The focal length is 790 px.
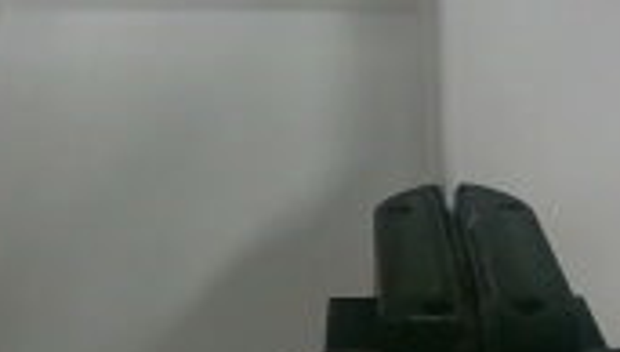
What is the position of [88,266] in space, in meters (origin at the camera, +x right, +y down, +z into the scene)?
(-0.046, 0.019, 0.168)

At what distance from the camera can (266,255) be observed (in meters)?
0.165

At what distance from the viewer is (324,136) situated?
170mm

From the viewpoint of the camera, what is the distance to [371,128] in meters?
0.170

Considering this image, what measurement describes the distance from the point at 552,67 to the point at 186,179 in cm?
8.4

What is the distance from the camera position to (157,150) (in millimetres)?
172

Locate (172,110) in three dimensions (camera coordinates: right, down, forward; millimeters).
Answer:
(-29, -14, 174)

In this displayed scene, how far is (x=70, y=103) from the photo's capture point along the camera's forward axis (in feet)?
0.579

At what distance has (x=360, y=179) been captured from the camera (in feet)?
0.550

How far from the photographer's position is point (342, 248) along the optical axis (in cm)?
16.5

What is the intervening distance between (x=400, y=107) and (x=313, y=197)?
2.7 cm

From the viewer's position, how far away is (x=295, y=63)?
17.4 cm

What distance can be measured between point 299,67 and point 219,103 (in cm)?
1.9

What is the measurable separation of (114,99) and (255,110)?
0.031 meters

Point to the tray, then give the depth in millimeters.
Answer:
(150, 244), 168 millimeters
